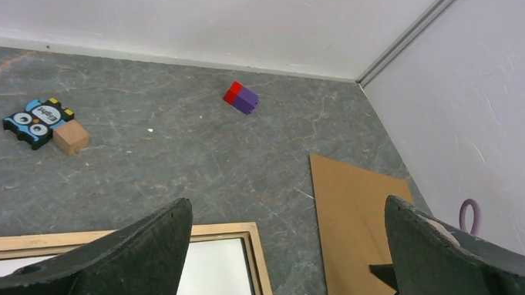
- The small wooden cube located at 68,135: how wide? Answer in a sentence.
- A grasp on the small wooden cube located at 68,135 requires a jaw opening of about 4.1 cm.
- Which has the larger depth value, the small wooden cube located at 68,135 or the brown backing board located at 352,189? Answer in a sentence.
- Ranking the small wooden cube located at 68,135 and the brown backing board located at 352,189 by depth, the farther comes out as the brown backing board.
